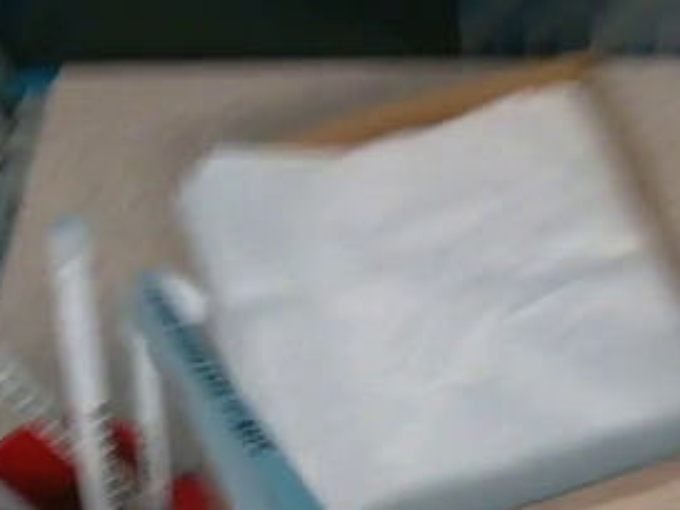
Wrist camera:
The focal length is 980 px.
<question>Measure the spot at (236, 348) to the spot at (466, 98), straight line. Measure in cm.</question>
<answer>18.0</answer>
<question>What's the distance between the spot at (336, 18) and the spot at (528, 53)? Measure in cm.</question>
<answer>11.3</answer>
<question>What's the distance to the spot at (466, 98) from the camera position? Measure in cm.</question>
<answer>51.1</answer>
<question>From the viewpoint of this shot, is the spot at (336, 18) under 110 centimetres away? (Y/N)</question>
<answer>Y</answer>
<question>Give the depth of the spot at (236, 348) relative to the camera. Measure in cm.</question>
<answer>44.7</answer>
